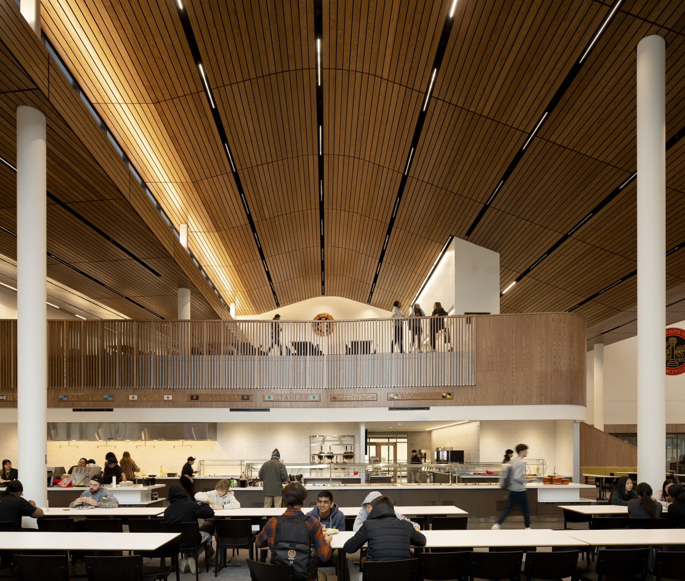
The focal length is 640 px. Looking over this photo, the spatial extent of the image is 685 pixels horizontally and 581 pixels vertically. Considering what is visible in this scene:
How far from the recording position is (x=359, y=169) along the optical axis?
1462 cm

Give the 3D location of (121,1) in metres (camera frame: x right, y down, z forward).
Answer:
(-2.89, -3.78, 8.41)

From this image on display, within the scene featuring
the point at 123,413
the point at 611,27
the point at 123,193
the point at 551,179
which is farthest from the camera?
the point at 123,413

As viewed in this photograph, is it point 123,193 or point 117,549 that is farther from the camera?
point 123,193

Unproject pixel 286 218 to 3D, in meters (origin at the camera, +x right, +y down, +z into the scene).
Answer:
(-1.55, -1.99, 17.72)

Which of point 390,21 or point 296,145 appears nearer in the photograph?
point 390,21

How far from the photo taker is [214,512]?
8039 millimetres

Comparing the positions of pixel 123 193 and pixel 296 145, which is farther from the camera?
pixel 296 145

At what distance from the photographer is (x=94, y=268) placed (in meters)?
15.2

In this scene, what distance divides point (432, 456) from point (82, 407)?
37.6 feet

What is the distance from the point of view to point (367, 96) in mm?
11422

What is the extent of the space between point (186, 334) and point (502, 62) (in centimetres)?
904

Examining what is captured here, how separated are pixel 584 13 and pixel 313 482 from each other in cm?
970

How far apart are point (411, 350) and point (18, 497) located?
8836 mm

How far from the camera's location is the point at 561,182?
11.9 metres

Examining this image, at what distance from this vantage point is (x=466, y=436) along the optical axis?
15820mm

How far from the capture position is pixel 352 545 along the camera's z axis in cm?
508

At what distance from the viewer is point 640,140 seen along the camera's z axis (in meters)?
8.63

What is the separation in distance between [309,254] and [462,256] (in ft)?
23.2

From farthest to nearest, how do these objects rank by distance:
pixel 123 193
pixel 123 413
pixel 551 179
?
1. pixel 123 413
2. pixel 551 179
3. pixel 123 193

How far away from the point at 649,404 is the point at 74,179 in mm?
8675

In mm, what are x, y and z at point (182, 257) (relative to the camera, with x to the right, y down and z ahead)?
(-3789, -772, 15273)

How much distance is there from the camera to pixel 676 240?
43.9ft
